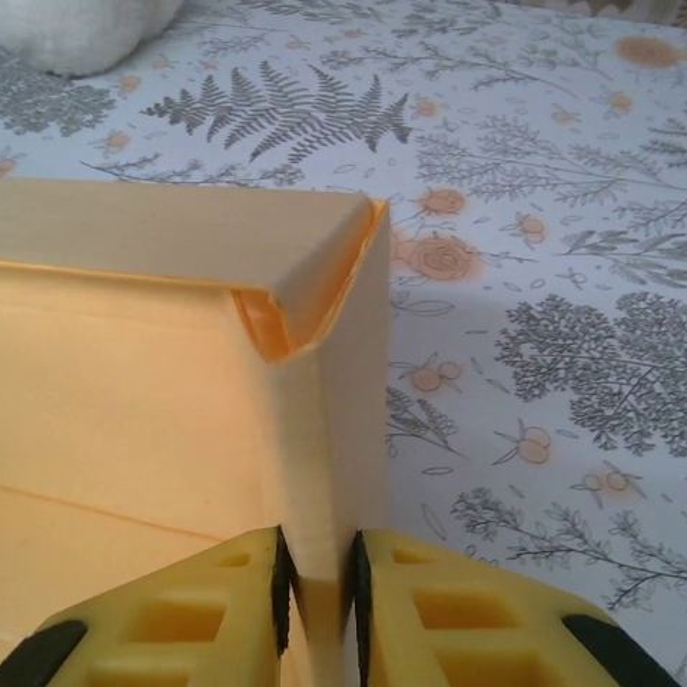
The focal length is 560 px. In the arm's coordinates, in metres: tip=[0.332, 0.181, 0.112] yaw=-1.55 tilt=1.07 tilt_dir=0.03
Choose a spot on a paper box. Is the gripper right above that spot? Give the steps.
Paper box: at (133, 371)
Spot straight below the gripper: (321, 556)
Error right in the picture ≈ -0.044 m
Error up in the picture ≈ 0.048 m
Picture right, in the arm's axes = (cos(yaw), sin(yaw)) = (cos(-1.55), sin(-1.55)) = (0.021, -1.000)
Picture up, in the arm's axes = (-sin(yaw), cos(yaw)) = (1.000, 0.021)
Move = error right × picture right + error up × picture up = -0.044 × (0.021, -1.000) + 0.048 × (1.000, 0.021) = (0.047, 0.045) m
Goal = tip + move = (0.332, 0.181) + (0.047, 0.045) = (0.379, 0.226) m
Length of the move = √(0.047² + 0.045²) = 0.065 m
Lined up (within 0.02 m)? 0.065 ≥ 0.02, so no
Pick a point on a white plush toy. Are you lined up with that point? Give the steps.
White plush toy: at (63, 36)
Spot straight below the gripper: (321, 556)
Error right in the picture ≈ -0.140 m
Error up in the picture ≈ 0.301 m
Picture right, in the arm's axes = (cos(yaw), sin(yaw)) = (cos(-1.55), sin(-1.55)) = (0.021, -1.000)
Picture up, in the arm's axes = (-sin(yaw), cos(yaw)) = (1.000, 0.021)
Move = error right × picture right + error up × picture up = -0.140 × (0.021, -1.000) + 0.301 × (1.000, 0.021) = (0.298, 0.146) m
Goal = tip + move = (0.332, 0.181) + (0.298, 0.146) = (0.630, 0.327) m
Length of the move = √(0.298² + 0.146²) = 0.332 m
Lined up (within 0.02 m)? 0.332 ≥ 0.02, so no
